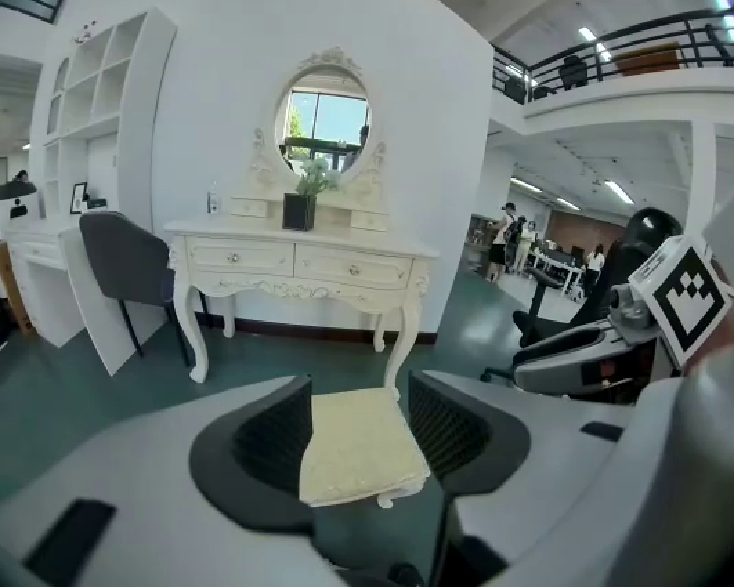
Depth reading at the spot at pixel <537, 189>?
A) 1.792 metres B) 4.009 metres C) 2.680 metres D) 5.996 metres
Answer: B
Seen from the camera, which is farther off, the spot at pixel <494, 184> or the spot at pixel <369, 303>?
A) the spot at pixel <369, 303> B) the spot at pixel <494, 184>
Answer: B
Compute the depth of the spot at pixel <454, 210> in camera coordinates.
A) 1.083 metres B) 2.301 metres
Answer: A
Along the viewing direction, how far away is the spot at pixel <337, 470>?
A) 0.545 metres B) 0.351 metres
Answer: B
